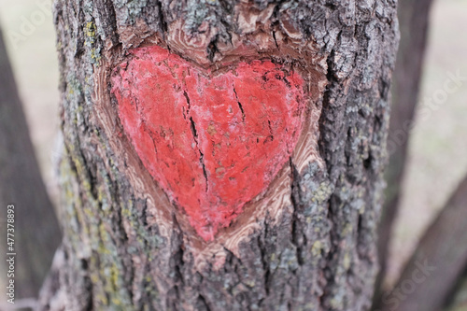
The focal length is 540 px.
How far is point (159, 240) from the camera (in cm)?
43.4
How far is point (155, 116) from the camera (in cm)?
39.7
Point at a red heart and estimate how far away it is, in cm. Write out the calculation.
Position in the image: (209, 130)
Opposite edges: (112, 81), (282, 165)
Size in pixels = √((282 − 112)² + (165 − 81)²) = 190 px
True size ≈ 13.8 cm
Distance = focal length × true size / size in pixels = 540 × 13.8 / 190 = 39.2 cm
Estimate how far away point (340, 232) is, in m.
0.46
